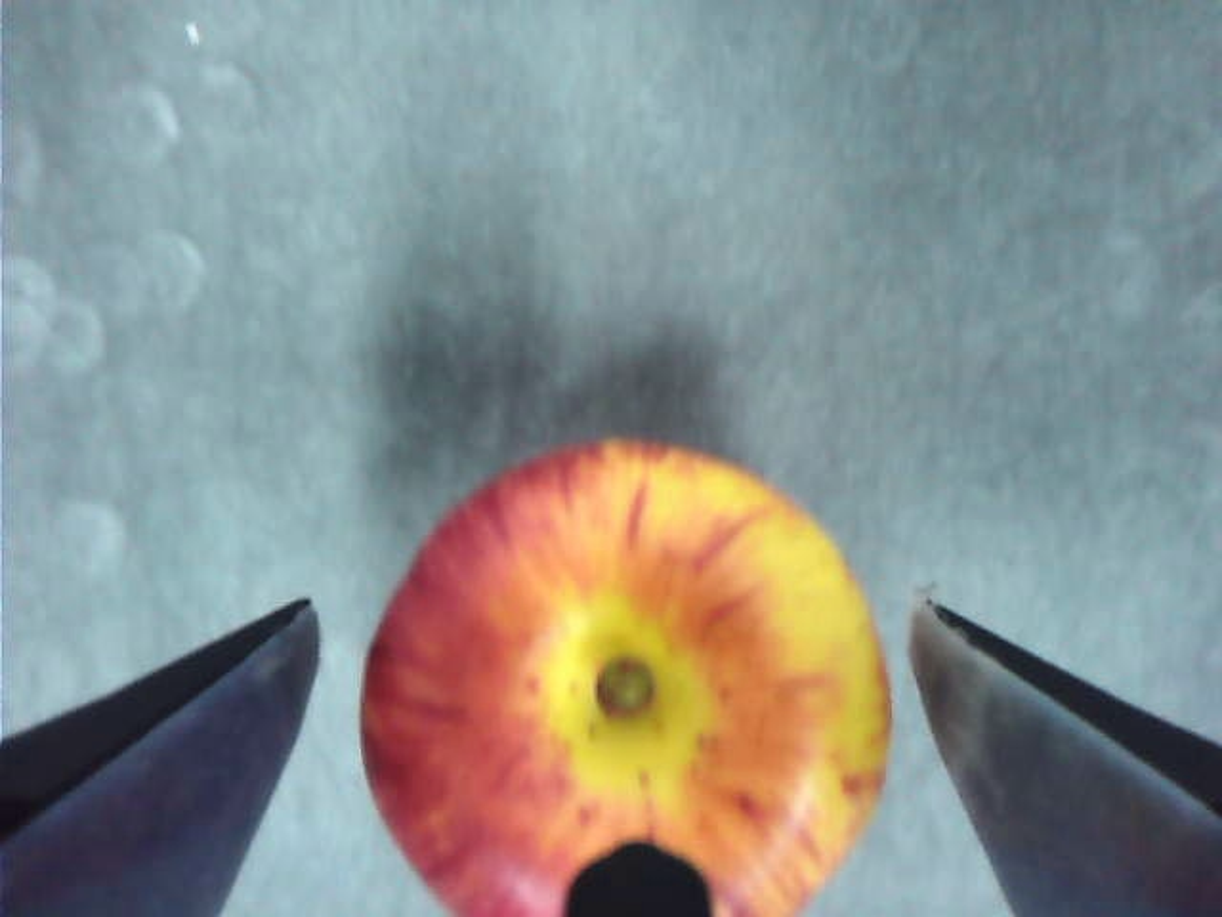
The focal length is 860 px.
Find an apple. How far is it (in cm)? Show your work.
Location: (625, 679)
Edge pixels: (365, 678), (884, 678)
Size in the image = 884 − 365 = 519 px
Real size ≈ 6.8 cm
Distance from the camera = focal length × real size ÷ size in the image = 860 × 6.8 ÷ 519 = 11.3 cm
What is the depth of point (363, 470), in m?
0.172
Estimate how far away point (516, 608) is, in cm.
10.8
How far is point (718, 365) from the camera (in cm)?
16.9
